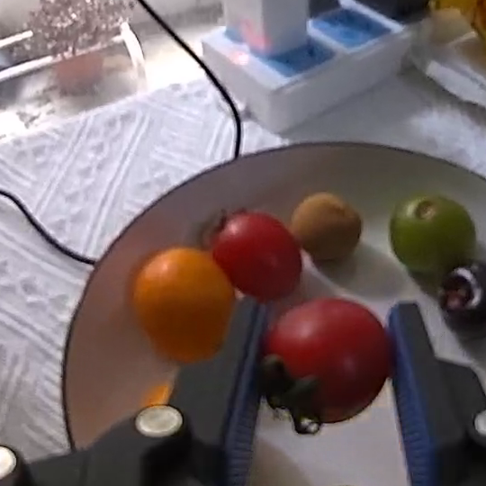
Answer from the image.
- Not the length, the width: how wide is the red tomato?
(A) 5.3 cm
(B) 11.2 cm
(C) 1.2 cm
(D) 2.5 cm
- D
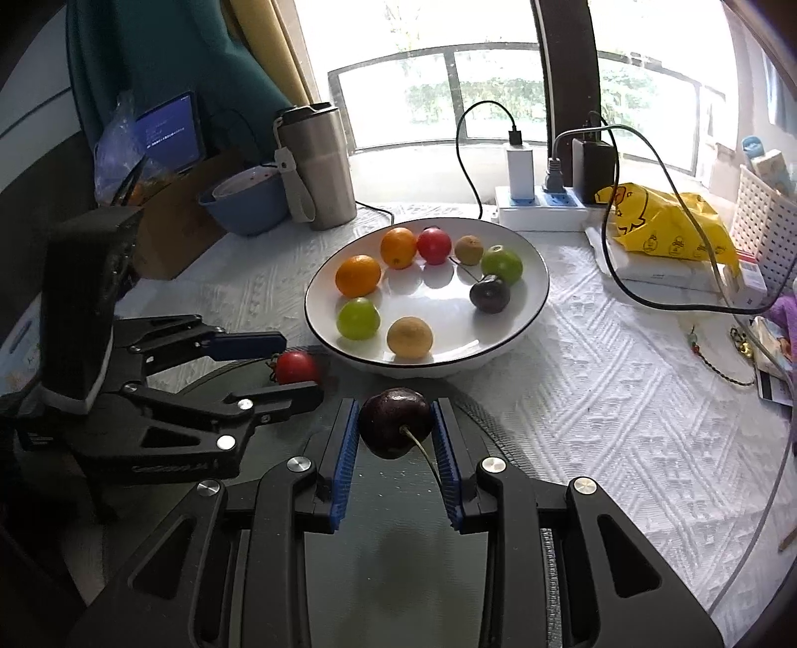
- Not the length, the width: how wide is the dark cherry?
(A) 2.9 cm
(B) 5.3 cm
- A
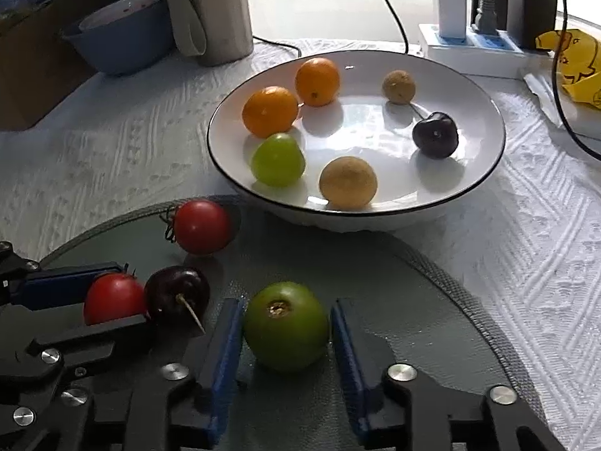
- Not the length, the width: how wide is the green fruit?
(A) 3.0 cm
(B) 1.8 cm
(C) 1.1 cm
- A
